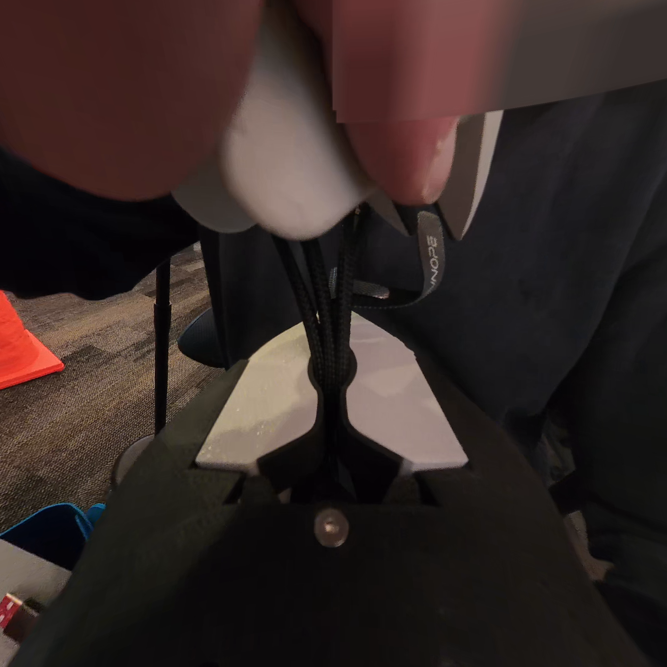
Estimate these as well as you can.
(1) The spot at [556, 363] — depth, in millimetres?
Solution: 178 millimetres
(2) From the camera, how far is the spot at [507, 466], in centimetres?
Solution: 6 centimetres
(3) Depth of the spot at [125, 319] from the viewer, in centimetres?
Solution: 146 centimetres
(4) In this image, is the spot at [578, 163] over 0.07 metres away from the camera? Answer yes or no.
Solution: yes
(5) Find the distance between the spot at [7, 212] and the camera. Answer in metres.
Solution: 0.18 metres
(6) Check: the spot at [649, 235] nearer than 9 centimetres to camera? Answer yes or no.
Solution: no
